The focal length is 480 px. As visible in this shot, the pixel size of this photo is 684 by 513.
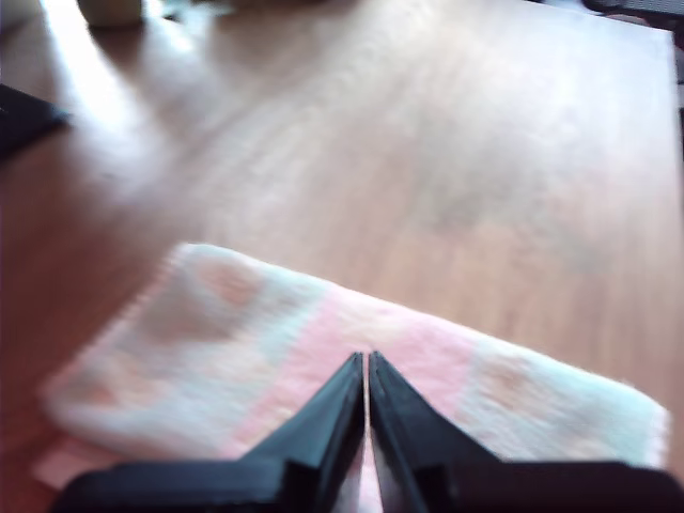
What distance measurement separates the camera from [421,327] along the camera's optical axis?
0.255 metres

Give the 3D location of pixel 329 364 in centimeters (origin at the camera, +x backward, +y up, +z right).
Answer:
(-24.0, -5.1, -1.0)

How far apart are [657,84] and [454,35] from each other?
0.207m

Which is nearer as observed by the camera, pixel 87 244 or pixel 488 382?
pixel 488 382

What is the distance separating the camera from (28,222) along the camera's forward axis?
294 millimetres

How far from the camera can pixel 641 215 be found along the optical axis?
337 mm

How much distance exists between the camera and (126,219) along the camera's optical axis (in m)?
0.301

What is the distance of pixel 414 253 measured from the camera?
0.298 metres

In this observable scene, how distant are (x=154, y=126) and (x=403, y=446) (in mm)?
357

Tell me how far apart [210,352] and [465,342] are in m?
0.130

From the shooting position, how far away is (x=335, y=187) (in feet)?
1.103

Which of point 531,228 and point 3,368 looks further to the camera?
point 531,228

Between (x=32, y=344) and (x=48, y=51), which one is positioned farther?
(x=48, y=51)

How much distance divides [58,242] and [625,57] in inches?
21.82

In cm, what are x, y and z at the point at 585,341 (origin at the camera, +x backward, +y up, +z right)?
(-26.2, -4.3, 12.7)

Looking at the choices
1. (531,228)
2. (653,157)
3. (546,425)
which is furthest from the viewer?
(653,157)

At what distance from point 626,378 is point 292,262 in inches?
7.44

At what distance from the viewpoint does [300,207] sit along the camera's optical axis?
320mm

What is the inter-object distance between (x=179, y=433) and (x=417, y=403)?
15.0 cm

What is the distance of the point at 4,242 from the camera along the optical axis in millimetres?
283

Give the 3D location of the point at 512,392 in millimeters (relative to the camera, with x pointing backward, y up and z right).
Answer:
(-237, -63, 79)

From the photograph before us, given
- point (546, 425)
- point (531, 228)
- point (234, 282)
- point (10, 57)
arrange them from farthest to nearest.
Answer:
point (10, 57)
point (531, 228)
point (234, 282)
point (546, 425)

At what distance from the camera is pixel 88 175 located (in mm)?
328
